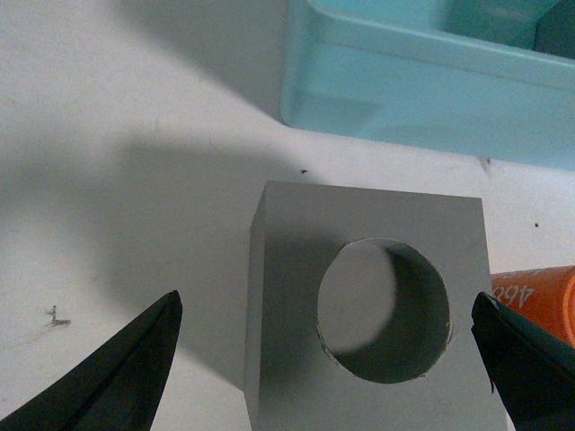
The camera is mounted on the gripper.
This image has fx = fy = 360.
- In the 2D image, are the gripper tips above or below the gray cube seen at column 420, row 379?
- Above.
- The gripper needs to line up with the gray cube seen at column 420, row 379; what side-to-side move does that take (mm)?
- Right by 37 millimetres.
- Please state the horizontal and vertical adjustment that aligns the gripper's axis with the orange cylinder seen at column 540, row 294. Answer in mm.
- Right by 101 millimetres; down by 35 millimetres.
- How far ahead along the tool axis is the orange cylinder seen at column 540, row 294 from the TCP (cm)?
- 4.0 centimetres.
